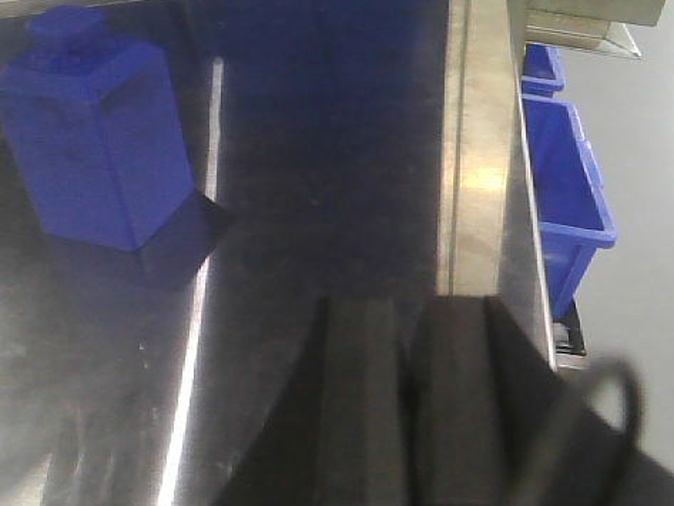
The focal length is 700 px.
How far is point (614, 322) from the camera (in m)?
1.528
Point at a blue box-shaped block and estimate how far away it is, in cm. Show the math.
Pixel: (86, 103)
Edges: (54, 8), (137, 246)
Apparent size = sqrt((137 - 54)**2 + (246 - 8)**2) = 252 px
Physical size ~ 9.5 cm
Depth = focal length * physical size / apparent size = 700 * 9.5 / 252 = 26.4 cm
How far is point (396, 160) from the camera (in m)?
0.338
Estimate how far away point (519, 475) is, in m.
0.077
